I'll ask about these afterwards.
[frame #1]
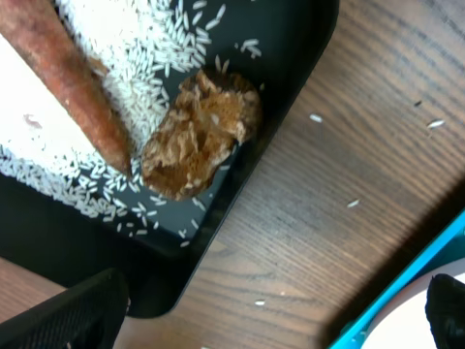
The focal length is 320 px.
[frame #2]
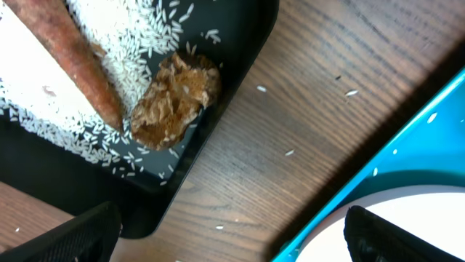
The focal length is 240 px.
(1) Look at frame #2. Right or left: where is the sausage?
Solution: left
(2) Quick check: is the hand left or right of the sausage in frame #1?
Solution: right
